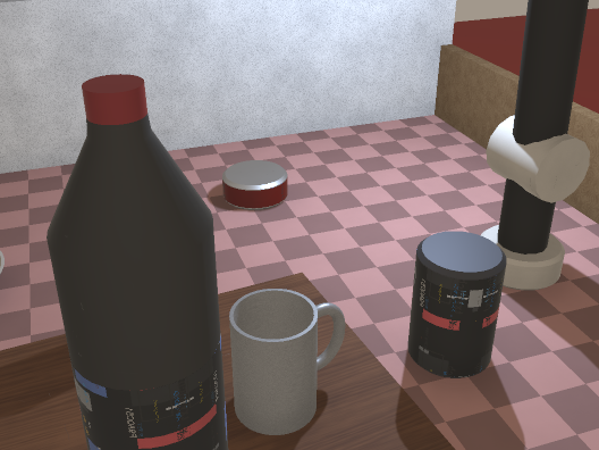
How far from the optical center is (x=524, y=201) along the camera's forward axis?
70.1 cm

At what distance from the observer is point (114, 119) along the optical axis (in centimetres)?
33.0

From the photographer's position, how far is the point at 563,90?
0.641 m

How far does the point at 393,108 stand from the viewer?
1149 mm

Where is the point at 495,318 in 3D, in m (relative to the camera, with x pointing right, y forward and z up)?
(0.165, 0.597, -0.079)

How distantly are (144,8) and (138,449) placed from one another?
70.1 centimetres

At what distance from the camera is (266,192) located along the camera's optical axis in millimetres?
871

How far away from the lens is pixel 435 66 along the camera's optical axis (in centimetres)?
113.9

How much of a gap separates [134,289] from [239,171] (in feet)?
1.872

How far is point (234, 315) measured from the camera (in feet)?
1.781

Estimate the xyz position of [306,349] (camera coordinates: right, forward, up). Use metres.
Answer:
(0.005, 0.526, -0.093)

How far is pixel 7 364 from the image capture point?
62.5cm

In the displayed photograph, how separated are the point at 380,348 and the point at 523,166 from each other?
0.221m
